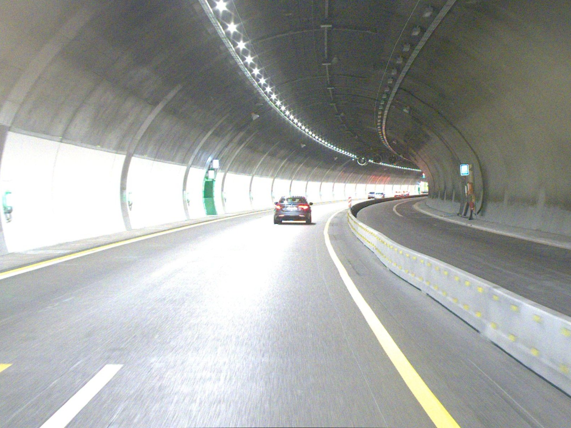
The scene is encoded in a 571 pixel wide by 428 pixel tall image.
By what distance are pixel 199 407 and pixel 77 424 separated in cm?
97

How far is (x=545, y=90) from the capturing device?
42.3m

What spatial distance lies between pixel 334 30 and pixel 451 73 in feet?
23.0

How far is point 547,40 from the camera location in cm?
3603

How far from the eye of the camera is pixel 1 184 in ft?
96.3

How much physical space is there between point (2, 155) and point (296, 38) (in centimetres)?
2415

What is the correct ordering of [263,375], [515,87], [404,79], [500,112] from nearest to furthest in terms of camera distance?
1. [263,375]
2. [515,87]
3. [500,112]
4. [404,79]

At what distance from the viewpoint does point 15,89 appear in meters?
27.8

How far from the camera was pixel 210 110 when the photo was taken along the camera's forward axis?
196ft

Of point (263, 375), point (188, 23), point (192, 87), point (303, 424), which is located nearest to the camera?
point (303, 424)

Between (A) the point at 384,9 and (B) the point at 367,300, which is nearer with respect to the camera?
(B) the point at 367,300

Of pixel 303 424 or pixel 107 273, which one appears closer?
pixel 303 424

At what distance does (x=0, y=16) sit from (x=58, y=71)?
7019 millimetres

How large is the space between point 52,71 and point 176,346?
18.9m

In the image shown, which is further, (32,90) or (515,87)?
(515,87)

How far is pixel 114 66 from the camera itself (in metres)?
35.4

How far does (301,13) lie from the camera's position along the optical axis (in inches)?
1741

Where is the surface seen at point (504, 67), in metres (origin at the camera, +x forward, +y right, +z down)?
(44.76, 7.99, -5.32)

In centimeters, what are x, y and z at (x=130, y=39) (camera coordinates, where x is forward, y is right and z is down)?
(3409, -434, -485)

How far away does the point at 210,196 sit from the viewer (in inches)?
3011

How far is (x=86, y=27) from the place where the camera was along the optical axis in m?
29.4

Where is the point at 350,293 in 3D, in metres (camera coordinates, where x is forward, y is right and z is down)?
(19.07, 1.01, 1.22)

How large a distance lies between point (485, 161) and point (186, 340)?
59.0 meters
